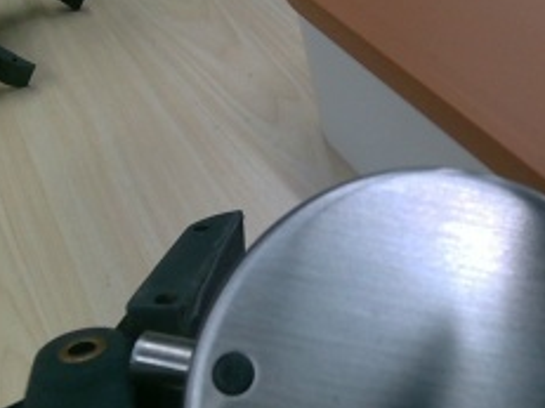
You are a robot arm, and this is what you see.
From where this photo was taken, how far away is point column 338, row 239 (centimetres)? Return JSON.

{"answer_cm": 7.0}

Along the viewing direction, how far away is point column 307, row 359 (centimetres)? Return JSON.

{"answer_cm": 6.5}

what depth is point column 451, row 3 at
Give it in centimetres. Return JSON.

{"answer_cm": 20.0}

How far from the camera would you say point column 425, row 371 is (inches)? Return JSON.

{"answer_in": 2.4}

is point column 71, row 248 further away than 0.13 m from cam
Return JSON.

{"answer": true}

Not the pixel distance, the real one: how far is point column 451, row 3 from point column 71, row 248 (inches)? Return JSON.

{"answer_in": 8.4}

